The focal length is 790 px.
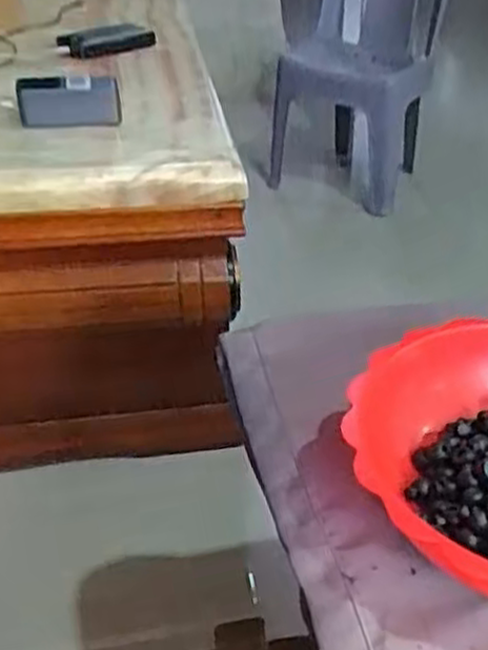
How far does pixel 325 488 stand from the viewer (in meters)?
0.494

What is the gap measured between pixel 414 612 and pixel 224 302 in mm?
820

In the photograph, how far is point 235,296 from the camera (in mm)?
1203

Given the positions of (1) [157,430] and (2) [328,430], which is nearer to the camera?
(2) [328,430]

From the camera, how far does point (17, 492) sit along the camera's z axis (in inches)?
53.39

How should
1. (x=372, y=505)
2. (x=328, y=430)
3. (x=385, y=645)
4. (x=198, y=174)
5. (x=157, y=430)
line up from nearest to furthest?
(x=385, y=645) < (x=372, y=505) < (x=328, y=430) < (x=198, y=174) < (x=157, y=430)

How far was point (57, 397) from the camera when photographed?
1.283 m

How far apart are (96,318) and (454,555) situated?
0.894m

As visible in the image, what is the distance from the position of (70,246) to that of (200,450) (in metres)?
0.434

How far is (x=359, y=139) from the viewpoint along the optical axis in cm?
232.0

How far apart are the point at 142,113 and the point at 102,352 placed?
363 mm

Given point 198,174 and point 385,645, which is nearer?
point 385,645

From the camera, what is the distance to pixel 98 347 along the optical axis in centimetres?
122.5

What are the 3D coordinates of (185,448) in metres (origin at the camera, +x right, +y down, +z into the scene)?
(-0.100, 0.215, 1.371)

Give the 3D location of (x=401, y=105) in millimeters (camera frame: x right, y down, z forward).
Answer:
(424, -576, 2176)

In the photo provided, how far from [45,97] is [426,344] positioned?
86.9 centimetres

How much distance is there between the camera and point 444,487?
0.457 m

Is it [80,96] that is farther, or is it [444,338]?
[80,96]

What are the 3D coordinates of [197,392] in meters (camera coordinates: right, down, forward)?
(-0.075, 0.113, 1.311)

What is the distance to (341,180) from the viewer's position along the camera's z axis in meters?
2.553

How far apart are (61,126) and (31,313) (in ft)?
0.899

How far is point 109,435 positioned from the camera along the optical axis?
1343 mm

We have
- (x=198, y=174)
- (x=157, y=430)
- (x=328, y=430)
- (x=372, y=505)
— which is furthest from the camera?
(x=157, y=430)
